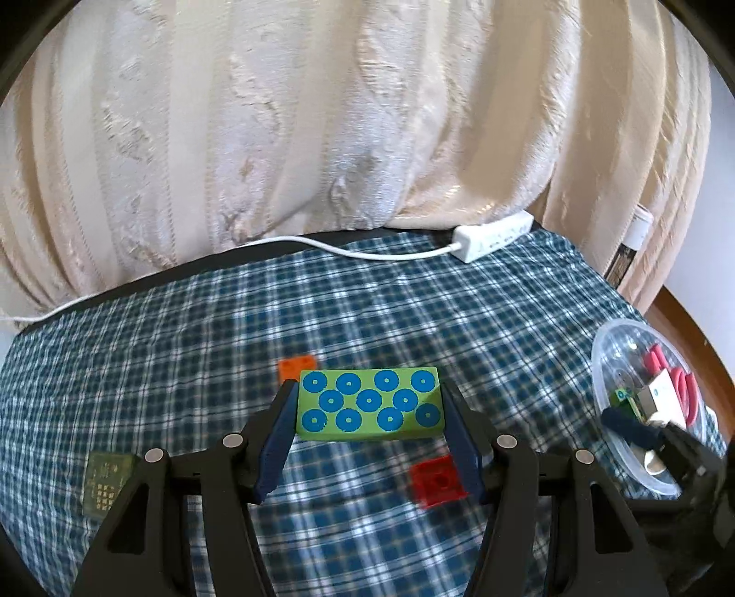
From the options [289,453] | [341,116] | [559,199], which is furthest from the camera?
[559,199]

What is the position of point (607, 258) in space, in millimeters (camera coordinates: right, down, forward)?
(515, -112, 440)

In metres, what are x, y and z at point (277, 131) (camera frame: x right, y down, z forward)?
(-0.110, -0.216, 0.280)

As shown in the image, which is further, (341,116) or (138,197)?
(138,197)

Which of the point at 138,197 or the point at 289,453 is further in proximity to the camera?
the point at 138,197

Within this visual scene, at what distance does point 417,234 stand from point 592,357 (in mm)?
294

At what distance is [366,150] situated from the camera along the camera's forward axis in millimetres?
268

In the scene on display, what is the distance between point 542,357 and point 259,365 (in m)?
0.280

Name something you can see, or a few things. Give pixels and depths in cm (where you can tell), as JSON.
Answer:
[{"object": "white power strip", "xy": [494, 235], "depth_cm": 36.6}, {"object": "bowl", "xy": [597, 368], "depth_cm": 19.9}, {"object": "red brick", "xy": [439, 480], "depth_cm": 15.3}, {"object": "orange brick", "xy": [297, 368]}]

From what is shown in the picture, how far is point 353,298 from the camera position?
0.313 metres

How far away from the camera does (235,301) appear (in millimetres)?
308

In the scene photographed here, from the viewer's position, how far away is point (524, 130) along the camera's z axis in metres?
0.263

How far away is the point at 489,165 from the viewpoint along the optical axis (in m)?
0.332

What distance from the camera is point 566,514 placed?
47 millimetres

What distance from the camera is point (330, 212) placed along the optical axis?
363 millimetres

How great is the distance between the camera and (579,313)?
29.8 centimetres

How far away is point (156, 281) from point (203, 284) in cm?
10.0

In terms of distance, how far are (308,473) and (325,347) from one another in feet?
0.393
